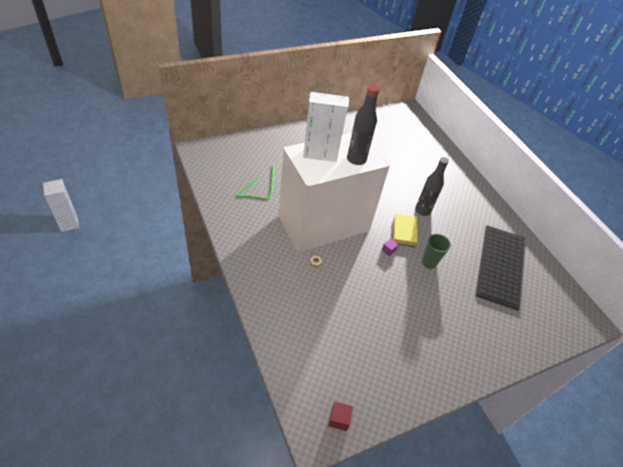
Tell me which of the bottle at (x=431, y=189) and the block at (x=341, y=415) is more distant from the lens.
The bottle
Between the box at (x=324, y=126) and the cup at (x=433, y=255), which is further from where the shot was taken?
The cup
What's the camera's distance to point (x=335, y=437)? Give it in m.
Approx. 1.15 m
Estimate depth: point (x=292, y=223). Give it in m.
Approx. 1.45 m
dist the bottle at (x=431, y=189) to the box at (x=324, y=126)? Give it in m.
Approx. 0.49 m
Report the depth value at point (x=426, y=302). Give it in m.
Approx. 1.42 m
